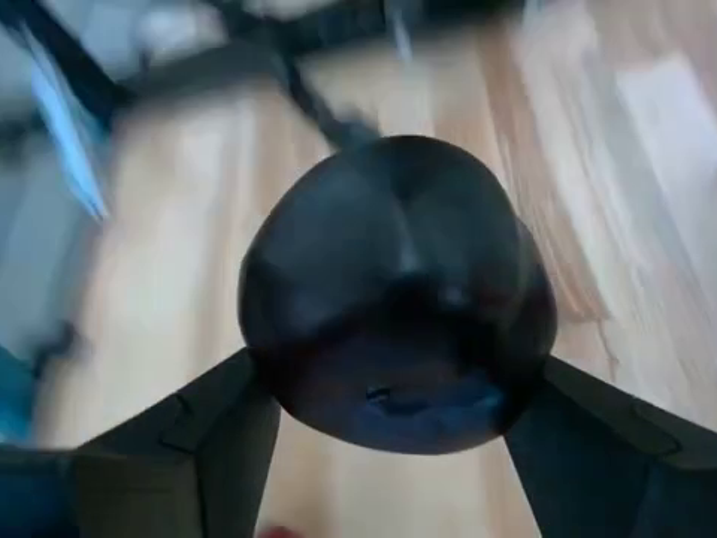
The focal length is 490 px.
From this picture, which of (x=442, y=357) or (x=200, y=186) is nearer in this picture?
(x=442, y=357)

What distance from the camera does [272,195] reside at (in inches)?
16.07

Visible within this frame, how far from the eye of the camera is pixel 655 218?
299mm

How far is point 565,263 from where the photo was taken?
30.3cm

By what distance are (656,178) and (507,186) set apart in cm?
9.0

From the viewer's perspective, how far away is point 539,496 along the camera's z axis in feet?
0.28

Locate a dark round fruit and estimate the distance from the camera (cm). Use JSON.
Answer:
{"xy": [395, 292], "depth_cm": 6.8}

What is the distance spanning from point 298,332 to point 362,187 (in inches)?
0.97

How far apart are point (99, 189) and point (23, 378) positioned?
19.0cm

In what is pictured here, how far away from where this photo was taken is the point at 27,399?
39.0 centimetres

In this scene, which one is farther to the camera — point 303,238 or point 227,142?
point 227,142

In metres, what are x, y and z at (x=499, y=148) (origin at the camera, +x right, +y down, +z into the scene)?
(0.103, -0.088, 0.358)

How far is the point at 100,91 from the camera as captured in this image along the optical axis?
0.48 meters

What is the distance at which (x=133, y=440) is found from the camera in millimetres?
60

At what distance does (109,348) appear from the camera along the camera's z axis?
0.39 metres

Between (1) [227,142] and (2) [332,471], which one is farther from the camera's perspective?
(1) [227,142]

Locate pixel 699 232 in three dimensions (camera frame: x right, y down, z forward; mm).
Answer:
(198, -21, 287)

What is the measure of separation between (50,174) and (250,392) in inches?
22.48
